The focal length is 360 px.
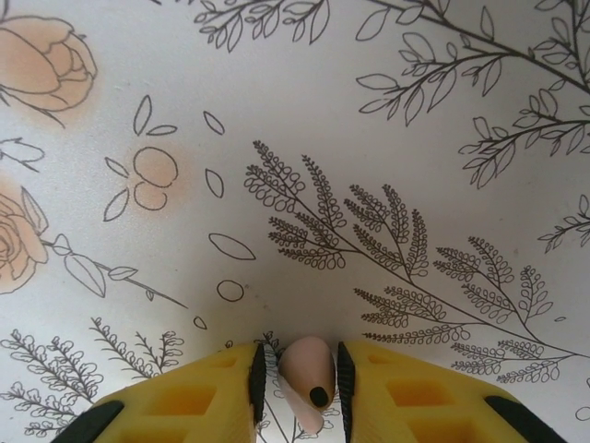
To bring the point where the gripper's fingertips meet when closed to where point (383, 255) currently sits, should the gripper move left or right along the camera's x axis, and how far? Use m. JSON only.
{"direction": "right", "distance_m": 0.019}

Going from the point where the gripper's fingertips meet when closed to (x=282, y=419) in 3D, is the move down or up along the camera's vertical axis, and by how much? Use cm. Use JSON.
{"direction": "down", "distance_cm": 2.0}

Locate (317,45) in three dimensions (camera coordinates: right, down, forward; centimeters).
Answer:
(0.4, -3.3, 6.7)

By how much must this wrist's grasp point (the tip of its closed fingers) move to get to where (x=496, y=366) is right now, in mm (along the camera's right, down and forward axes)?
(55, 5, 7)

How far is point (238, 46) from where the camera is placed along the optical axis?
0.215 feet

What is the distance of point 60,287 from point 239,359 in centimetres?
4.3

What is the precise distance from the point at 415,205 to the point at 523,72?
0.110 ft

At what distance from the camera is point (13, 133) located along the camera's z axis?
6.8 cm

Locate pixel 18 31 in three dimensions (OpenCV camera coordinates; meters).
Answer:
(-0.048, -0.033, 0.062)

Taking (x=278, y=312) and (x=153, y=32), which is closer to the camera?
(x=153, y=32)

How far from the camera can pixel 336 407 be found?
3.97 inches

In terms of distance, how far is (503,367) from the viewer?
0.10 metres

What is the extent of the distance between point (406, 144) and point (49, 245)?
0.08 metres

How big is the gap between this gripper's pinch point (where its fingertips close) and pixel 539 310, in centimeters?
6.4

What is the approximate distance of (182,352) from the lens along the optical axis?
0.09 m

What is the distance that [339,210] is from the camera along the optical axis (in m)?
0.08

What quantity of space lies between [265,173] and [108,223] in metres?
0.04

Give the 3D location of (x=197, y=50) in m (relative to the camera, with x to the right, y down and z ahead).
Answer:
(-0.018, -0.031, 0.065)

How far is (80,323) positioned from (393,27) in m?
0.09

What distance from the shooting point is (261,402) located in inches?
3.41

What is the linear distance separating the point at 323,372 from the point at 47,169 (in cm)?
7.3

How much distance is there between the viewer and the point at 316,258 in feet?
0.27

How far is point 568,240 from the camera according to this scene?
0.285 ft
